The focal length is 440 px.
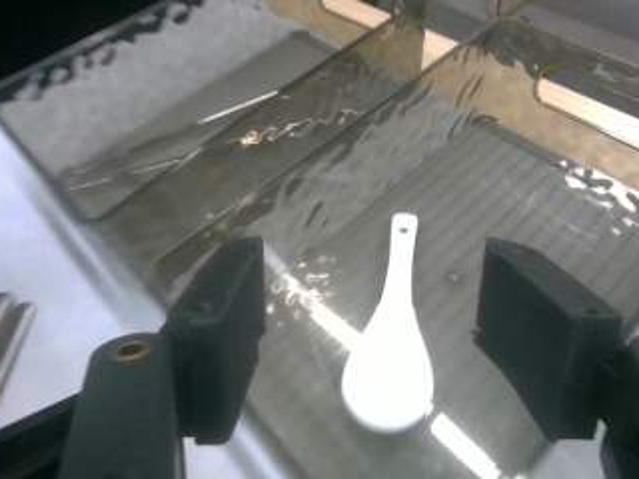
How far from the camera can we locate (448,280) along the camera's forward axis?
249 mm

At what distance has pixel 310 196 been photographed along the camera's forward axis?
0.771ft

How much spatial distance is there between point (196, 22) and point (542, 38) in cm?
25.2

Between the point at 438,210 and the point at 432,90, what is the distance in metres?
0.074

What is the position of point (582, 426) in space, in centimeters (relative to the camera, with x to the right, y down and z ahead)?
(4.4, 3.1, 7.1)

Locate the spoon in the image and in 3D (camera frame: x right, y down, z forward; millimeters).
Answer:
(392, 350), at (36, 55, 213)

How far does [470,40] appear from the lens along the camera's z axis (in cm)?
25.6

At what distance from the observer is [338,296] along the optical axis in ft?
0.823

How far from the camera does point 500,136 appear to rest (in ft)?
1.008

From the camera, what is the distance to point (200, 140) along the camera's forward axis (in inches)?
13.38

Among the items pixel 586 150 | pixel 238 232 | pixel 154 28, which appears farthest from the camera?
pixel 154 28

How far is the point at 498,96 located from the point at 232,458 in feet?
0.923

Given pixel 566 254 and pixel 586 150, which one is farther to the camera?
pixel 586 150

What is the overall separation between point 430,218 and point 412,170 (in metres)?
0.042

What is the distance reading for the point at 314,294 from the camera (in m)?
0.253

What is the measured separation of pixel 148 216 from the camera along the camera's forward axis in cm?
22.3

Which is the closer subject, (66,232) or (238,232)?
(238,232)

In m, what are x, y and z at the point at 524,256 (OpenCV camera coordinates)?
(0.042, 0.003, 0.087)
